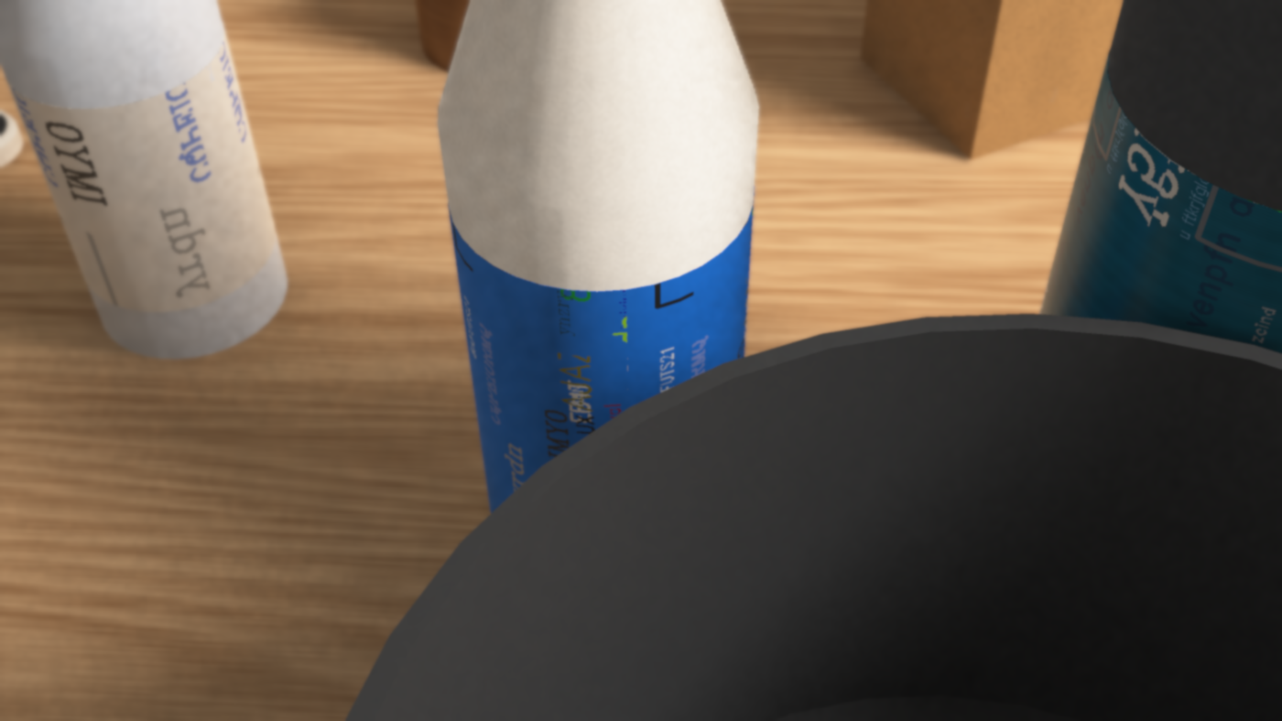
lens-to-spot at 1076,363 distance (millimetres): 197
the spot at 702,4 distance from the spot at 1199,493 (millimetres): 102
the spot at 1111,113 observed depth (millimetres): 198
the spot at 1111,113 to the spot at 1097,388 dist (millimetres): 39
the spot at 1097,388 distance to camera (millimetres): 199
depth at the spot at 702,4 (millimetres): 191
